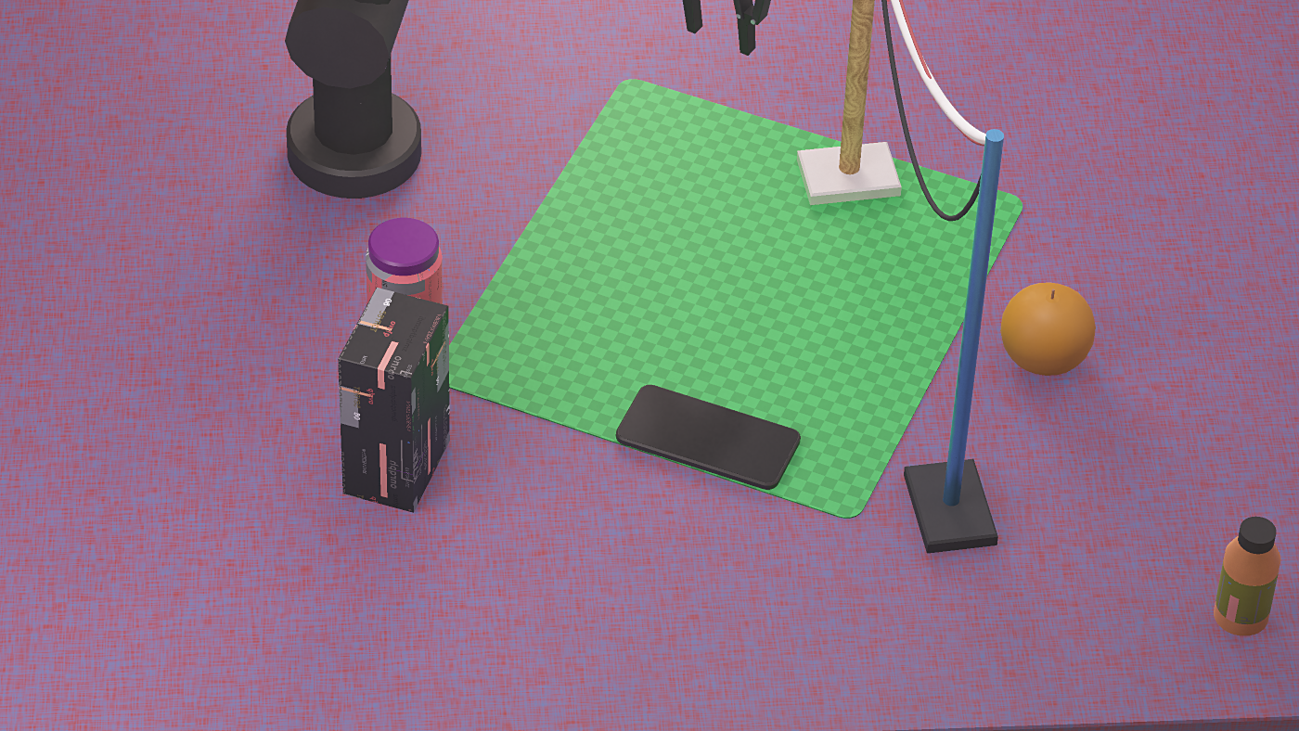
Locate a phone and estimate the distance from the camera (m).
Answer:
(708, 437), 3.609 m

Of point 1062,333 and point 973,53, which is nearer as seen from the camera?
point 1062,333

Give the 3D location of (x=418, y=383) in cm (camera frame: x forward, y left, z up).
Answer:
(345.9, 19.2, -1.5)

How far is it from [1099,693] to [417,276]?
68.0 cm

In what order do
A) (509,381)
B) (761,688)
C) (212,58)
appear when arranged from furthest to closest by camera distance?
1. (212,58)
2. (509,381)
3. (761,688)

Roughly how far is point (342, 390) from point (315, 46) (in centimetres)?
38.4

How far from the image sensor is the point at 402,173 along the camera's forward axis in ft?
12.526

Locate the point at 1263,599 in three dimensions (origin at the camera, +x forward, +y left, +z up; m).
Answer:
(3.452, -0.509, -0.194)

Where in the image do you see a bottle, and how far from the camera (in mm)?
[1248, 579], 3431 mm

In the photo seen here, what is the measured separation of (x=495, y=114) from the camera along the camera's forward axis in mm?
3902

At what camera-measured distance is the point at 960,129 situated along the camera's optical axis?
3350mm

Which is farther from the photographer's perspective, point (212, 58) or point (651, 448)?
point (212, 58)

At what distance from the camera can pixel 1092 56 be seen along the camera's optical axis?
3983 millimetres

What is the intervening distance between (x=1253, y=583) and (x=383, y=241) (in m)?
0.792

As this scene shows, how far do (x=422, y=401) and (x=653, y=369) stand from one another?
10.72 inches

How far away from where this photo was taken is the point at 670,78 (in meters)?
3.944

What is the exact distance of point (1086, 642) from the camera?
3472 millimetres

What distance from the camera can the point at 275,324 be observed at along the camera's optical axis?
3703 millimetres

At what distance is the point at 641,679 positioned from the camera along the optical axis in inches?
135.05
